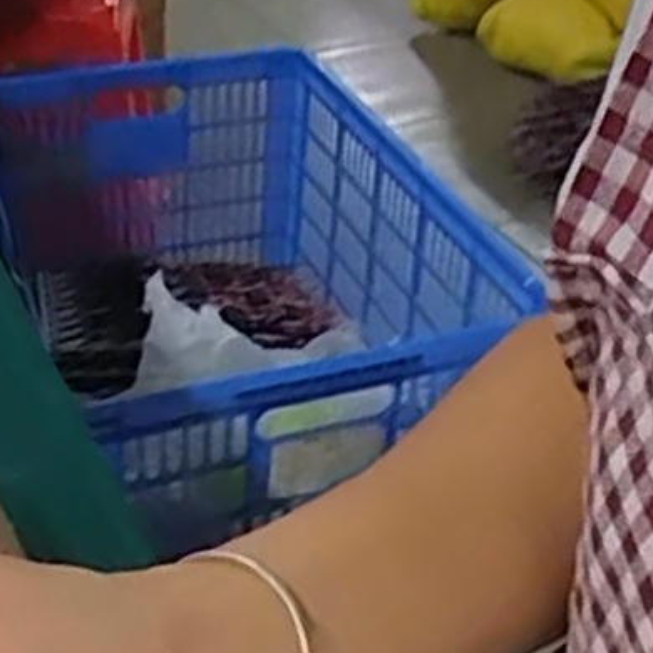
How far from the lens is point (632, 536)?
0.237 metres

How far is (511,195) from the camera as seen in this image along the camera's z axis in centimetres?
198.0

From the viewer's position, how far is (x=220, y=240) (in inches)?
62.41

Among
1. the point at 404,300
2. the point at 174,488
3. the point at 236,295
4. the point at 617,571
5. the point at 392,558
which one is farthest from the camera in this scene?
the point at 236,295

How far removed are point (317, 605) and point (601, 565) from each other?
0.244 ft

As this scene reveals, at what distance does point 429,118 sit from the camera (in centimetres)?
222.6

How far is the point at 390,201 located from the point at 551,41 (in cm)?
113.3

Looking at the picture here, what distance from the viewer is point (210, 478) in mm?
979

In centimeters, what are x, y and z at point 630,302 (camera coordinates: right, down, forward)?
(6.3, -0.5, 24.5)

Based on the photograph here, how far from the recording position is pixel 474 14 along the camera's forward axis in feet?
7.922

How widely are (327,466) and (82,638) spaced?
2.576ft

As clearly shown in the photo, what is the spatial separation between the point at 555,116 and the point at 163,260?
766 millimetres

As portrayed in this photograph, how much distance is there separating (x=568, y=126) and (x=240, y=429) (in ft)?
3.897

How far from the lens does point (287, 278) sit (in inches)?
61.28

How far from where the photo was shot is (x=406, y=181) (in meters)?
1.260

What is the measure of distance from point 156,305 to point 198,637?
2.791 feet

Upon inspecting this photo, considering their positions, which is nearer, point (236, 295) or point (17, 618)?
point (17, 618)

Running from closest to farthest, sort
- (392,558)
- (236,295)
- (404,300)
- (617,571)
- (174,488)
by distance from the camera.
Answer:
(617,571), (392,558), (174,488), (404,300), (236,295)

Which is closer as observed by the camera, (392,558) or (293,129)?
(392,558)

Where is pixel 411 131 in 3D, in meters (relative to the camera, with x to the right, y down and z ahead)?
(0.159, -0.370, 2.190)

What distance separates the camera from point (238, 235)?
62.47 inches

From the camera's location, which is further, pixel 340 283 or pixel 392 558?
pixel 340 283

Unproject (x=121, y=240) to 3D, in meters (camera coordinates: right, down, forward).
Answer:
(-0.268, -0.113, 1.492)
